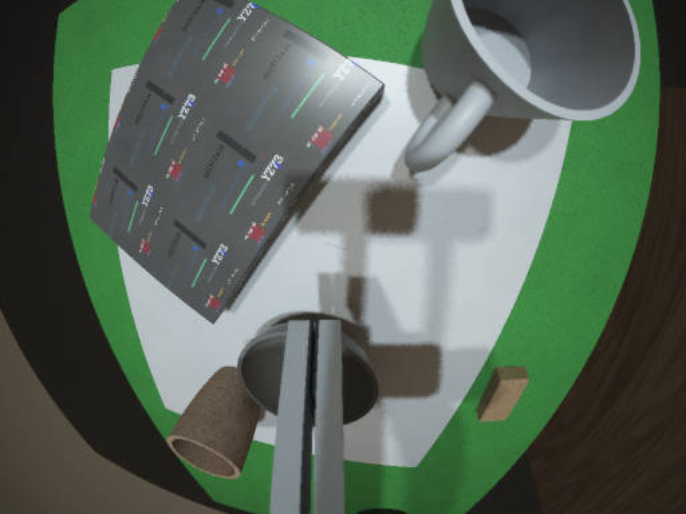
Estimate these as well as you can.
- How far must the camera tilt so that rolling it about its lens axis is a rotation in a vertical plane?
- 65°.
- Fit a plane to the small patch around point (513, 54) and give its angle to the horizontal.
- 0°.
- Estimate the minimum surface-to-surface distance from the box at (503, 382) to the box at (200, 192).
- 7.9 inches.
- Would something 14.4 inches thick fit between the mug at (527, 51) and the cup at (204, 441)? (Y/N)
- N.
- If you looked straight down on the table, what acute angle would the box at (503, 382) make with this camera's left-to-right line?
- 88°.
